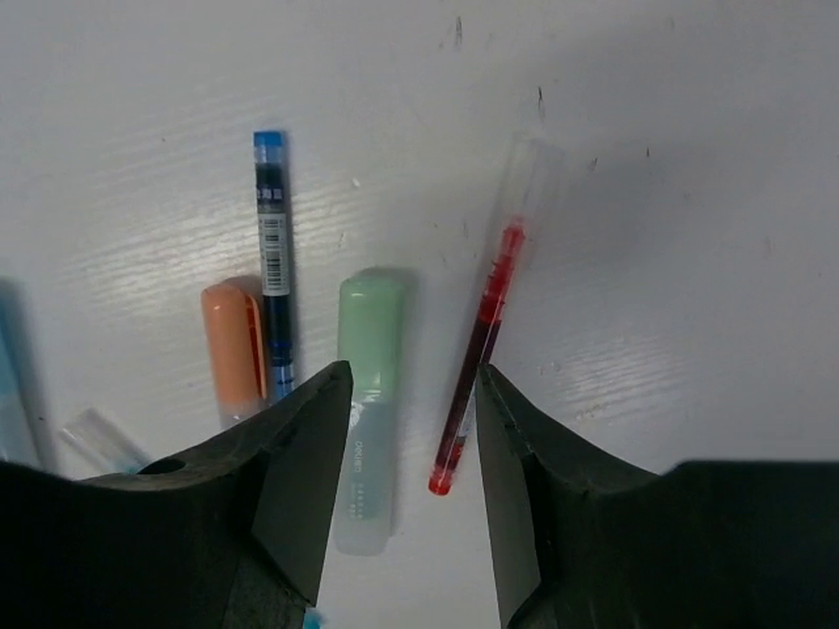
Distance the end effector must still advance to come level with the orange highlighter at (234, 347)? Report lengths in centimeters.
2.8 centimeters
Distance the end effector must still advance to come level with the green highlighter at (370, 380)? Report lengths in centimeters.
2.5 centimeters
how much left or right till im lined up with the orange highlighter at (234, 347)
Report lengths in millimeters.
left by 66 millimeters
